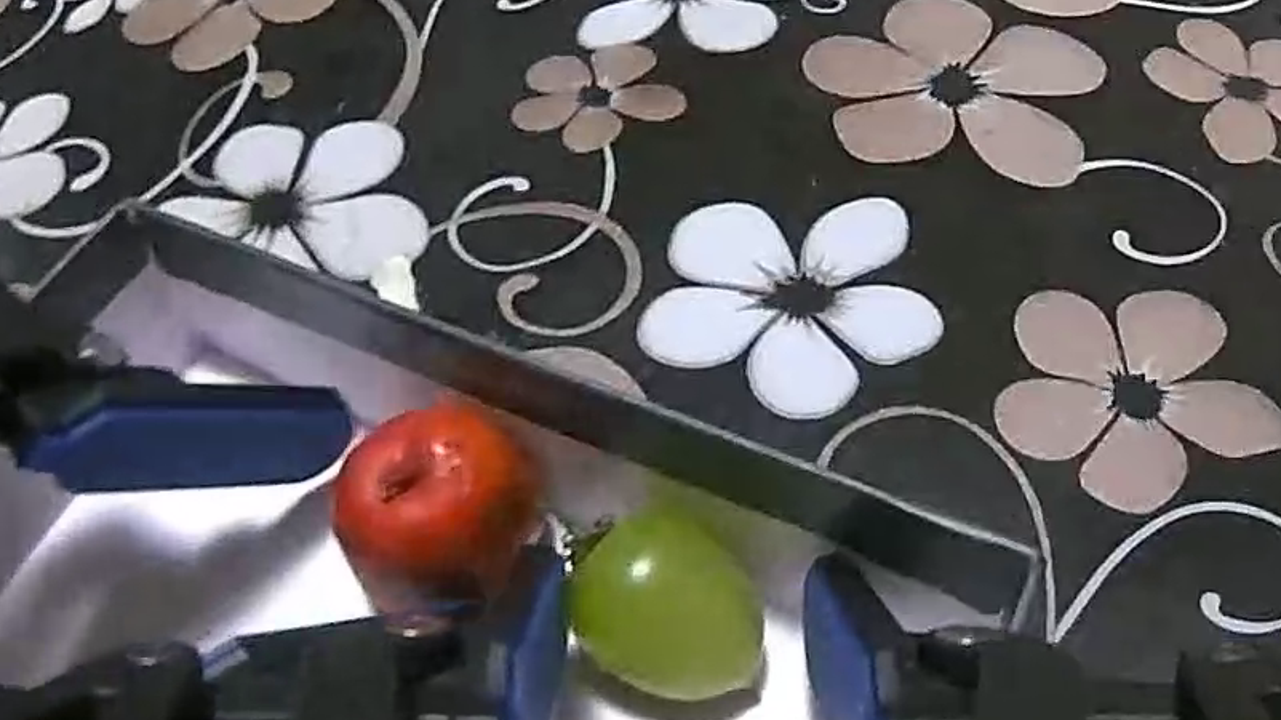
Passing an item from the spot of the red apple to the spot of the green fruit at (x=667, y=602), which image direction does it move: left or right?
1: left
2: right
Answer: 2: right
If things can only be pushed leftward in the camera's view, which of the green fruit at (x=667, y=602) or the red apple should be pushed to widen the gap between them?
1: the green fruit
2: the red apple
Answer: 2: the red apple
